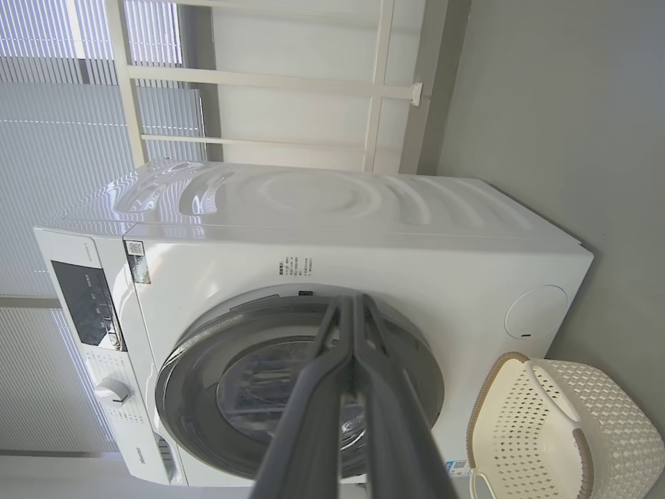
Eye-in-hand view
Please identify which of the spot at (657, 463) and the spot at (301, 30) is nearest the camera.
The spot at (657, 463)

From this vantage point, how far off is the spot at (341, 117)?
Roughly 1.128 metres

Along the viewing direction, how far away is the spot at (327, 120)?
Roughly 1.129 metres

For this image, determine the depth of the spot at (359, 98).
Roughly 1.107 metres

